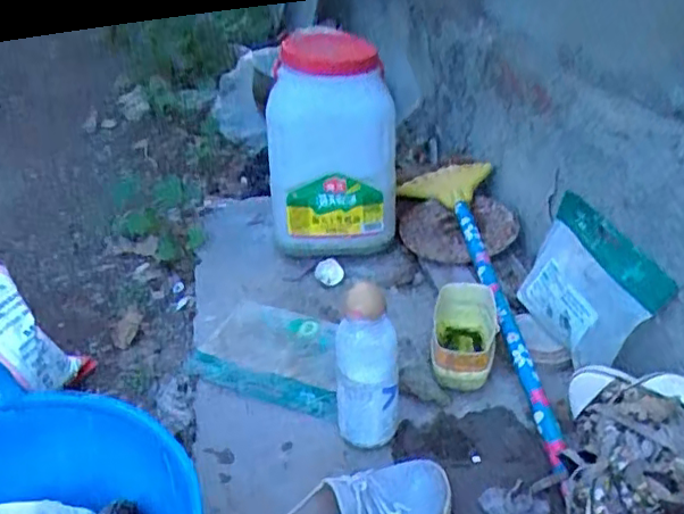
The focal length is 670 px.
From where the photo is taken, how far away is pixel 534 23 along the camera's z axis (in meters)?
1.000

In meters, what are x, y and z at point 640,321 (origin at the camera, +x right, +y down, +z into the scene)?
(0.334, 0.072, 0.756)

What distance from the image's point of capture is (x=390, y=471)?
26.04 inches

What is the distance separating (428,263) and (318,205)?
0.648 feet

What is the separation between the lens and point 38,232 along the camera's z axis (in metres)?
1.381

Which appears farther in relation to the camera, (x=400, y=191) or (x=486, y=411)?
(x=400, y=191)

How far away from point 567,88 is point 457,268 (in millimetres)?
301

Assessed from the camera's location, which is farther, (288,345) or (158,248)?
(158,248)

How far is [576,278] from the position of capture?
83.8cm

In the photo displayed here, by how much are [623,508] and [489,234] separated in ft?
1.830

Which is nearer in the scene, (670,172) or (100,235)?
(670,172)

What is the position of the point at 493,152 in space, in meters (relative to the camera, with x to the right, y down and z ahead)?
(0.270, -0.185, 1.199)

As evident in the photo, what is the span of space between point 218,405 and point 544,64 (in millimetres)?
675

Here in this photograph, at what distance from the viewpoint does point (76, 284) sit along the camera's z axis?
1.154 meters

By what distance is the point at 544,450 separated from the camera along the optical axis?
710 millimetres

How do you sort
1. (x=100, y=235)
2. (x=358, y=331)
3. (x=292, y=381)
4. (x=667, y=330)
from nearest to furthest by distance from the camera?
(x=358, y=331)
(x=667, y=330)
(x=292, y=381)
(x=100, y=235)

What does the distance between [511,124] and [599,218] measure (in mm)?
350

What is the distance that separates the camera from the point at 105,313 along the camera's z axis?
110.8cm

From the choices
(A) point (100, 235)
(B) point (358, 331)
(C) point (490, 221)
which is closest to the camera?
(B) point (358, 331)

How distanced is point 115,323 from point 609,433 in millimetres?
730

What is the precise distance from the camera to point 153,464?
2.134 feet

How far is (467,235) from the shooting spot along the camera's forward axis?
1.024 meters

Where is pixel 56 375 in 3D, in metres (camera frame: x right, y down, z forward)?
(-0.375, 0.156, 0.883)
